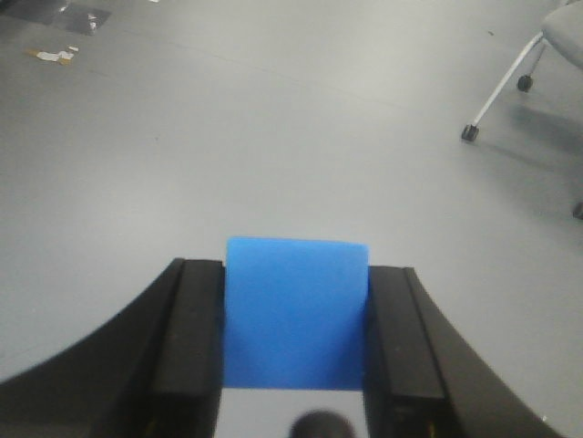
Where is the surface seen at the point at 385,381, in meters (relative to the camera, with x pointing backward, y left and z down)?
(-0.083, -0.020, 0.034)

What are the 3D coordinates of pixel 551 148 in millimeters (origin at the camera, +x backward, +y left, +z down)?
(-1751, -1046, -193)

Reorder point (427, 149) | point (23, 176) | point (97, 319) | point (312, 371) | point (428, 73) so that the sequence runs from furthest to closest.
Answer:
point (428, 73)
point (427, 149)
point (23, 176)
point (97, 319)
point (312, 371)

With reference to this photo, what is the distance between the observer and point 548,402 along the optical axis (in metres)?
1.11

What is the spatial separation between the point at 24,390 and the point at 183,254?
3.751 feet

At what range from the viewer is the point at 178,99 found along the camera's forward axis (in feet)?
5.29

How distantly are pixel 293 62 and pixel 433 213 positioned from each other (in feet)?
2.84

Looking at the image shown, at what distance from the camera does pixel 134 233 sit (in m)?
1.21

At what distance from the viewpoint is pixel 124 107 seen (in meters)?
1.53

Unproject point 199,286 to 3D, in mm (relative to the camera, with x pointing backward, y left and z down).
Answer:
(-105, 19, 20)

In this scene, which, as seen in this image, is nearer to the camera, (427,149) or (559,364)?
(559,364)

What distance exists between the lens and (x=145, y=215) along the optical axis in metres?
1.25

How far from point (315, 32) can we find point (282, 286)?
2.08 m

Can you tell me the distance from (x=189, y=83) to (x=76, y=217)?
709 millimetres

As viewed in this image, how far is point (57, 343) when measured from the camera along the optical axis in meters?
0.97

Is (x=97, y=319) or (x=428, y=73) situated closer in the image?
(x=97, y=319)

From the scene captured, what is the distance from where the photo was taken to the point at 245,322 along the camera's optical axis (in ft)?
0.35

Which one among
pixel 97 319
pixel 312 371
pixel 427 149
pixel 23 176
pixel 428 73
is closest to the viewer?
pixel 312 371

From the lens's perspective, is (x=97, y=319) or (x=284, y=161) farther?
(x=284, y=161)

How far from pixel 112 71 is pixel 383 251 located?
1.14m

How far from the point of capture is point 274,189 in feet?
4.62

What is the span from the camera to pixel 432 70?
2005 mm

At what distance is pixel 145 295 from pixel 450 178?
1.59 meters
